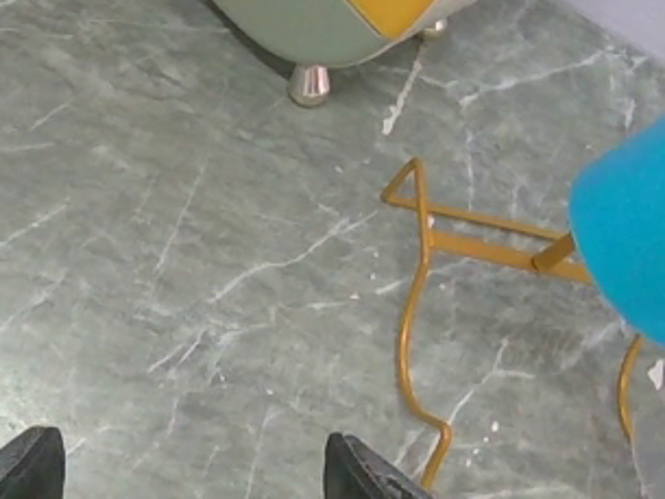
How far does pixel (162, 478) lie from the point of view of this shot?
Approximately 39.5 centimetres.
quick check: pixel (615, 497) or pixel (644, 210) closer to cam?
Pixel (644, 210) is closer to the camera.
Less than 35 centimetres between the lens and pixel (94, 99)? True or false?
False.
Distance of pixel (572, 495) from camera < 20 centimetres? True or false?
False.
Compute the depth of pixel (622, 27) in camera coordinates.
Around 73.1 centimetres.
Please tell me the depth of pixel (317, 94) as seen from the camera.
It's roughly 54.4 centimetres from the lens.
